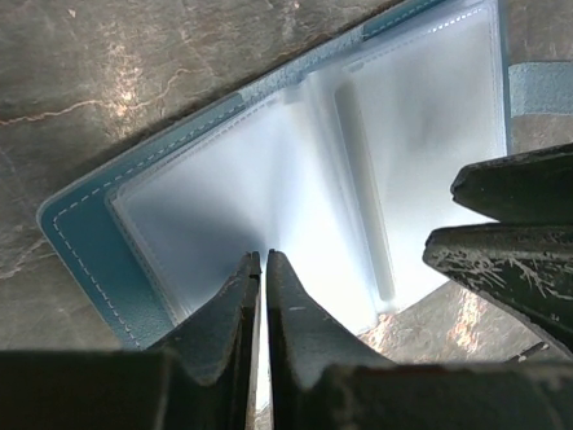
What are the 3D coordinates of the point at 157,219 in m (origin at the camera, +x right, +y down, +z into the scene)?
(-0.034, 0.001, 0.131)

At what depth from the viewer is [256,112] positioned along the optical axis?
136 millimetres

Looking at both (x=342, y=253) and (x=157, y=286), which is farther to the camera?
(x=342, y=253)

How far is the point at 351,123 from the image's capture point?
0.496ft

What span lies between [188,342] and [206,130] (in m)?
0.06

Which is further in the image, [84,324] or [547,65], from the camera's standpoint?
[547,65]

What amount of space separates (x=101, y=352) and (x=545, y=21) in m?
0.21

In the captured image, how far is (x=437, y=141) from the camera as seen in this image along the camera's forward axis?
0.17m

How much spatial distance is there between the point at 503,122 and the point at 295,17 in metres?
0.09

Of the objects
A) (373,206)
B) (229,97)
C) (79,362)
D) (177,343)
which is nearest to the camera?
(79,362)

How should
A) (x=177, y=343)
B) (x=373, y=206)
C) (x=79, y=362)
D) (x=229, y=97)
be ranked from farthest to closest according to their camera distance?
(x=373, y=206) → (x=229, y=97) → (x=177, y=343) → (x=79, y=362)

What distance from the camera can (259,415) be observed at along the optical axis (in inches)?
7.25

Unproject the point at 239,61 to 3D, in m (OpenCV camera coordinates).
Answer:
(-0.012, -0.040, 0.131)

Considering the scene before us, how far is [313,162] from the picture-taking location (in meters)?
0.15

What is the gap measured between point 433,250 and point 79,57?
0.10 meters

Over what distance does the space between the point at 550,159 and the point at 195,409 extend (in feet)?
0.39

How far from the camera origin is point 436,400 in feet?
0.11

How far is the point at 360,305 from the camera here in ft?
0.60

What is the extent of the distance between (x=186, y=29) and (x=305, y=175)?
5.4cm

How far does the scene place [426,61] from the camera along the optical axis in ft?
0.52

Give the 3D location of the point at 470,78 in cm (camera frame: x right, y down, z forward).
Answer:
(6.1, -4.6, 17.0)

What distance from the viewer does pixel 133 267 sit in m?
0.13

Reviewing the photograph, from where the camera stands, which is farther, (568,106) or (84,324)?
(568,106)
